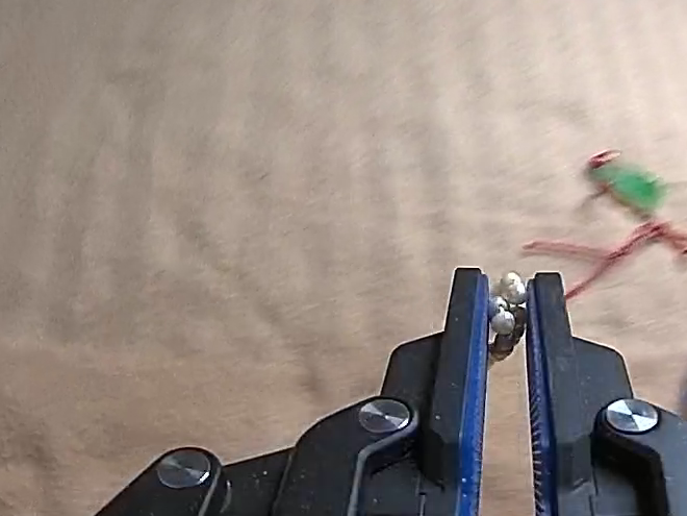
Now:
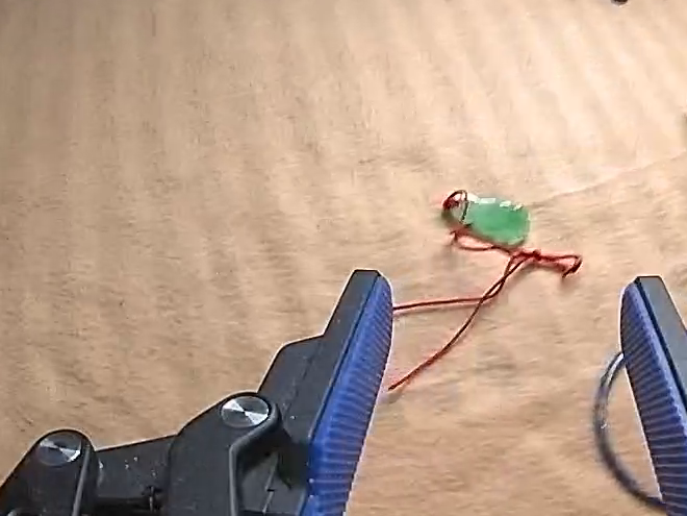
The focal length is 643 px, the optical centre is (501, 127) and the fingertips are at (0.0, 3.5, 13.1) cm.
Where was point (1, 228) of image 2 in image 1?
[142, 74]
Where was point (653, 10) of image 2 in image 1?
out of view
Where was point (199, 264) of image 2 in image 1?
[354, 159]
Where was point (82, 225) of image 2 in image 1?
[236, 92]
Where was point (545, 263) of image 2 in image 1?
[666, 239]
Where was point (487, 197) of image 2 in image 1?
[631, 165]
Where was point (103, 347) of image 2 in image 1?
[234, 217]
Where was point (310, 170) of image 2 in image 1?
[477, 98]
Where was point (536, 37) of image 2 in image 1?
out of view
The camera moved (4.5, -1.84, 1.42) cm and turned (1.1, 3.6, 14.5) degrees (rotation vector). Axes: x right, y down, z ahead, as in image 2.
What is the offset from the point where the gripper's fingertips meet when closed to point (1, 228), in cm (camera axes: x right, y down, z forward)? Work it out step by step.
In image 1: (142, 74)
Lens distortion: too large to triangulate
Depth by eye ≈ 18.6 cm
Right of the camera ≈ -18.9 cm
Down from the camera ≈ 3.8 cm
From the fingertips = (right, down, depth) − fingertips = (-18.9, 3.8, 18.6) − (0.0, 3.5, 13.1) = (-18.9, 0.3, 5.5) cm
Between the fingers? no
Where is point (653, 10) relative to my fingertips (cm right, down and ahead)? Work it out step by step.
In image 1: out of view, so can't triangulate
Depth by eye ≈ 35.1 cm
Right of the camera ≈ 8.5 cm
Down from the camera ≈ -6.5 cm
From the fingertips = (right, down, depth) − fingertips = (8.5, -6.5, 35.1) − (0.0, 3.5, 13.1) = (8.5, -10.0, 22.0) cm
Between the fingers? no
